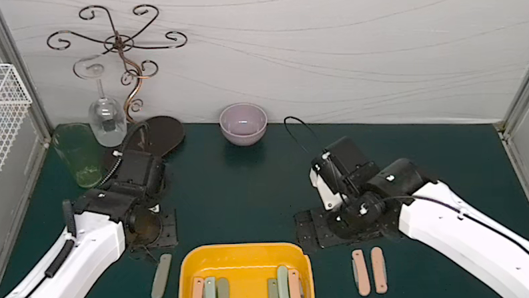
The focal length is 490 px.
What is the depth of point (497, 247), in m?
0.511
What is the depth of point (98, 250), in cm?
55.1
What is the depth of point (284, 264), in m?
0.984
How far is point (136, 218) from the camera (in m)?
0.617
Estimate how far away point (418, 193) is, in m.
0.574
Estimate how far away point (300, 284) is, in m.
0.957
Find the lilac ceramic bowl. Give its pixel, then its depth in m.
(241, 125), 1.207 m
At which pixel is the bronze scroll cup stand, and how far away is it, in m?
(151, 137), 1.194 m
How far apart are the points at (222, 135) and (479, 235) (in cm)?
74.3
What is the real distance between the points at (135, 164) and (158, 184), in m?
0.047
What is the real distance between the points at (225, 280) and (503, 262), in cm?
58.3
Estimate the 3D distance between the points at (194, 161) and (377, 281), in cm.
53.6
